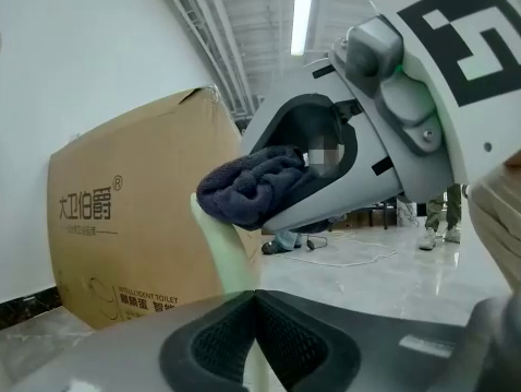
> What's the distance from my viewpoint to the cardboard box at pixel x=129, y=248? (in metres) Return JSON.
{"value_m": 0.299}
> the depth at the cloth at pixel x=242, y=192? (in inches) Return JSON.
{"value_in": 4.5}
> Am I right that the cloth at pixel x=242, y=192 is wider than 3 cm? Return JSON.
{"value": true}
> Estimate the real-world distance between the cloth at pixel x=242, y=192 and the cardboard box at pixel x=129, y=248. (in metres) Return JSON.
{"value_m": 0.337}
